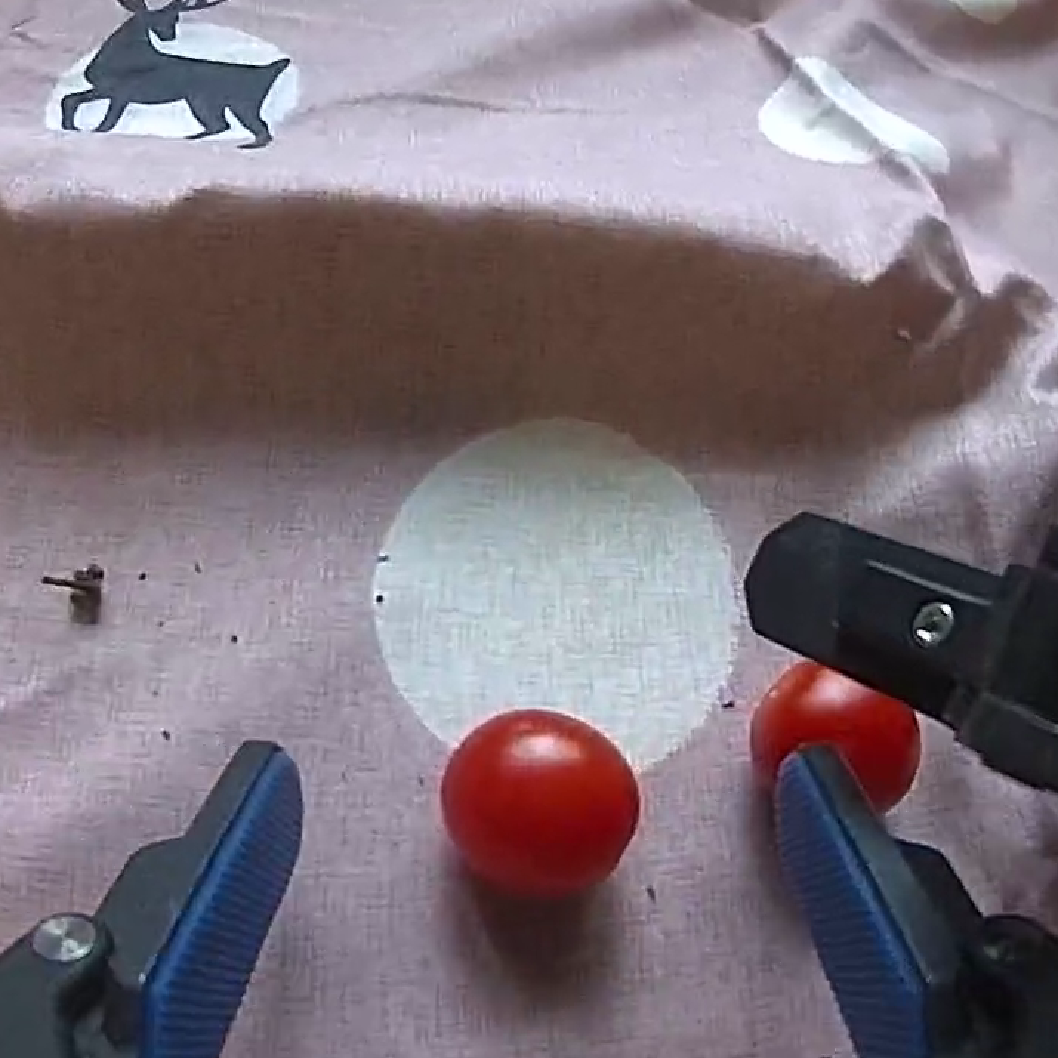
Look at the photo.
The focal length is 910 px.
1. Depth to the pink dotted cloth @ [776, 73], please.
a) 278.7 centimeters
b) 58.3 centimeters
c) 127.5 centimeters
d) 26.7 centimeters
d
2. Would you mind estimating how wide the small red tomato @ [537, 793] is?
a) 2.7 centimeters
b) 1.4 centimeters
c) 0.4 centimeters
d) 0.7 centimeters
a
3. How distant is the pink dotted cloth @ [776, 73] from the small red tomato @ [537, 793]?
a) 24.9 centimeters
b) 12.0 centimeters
a
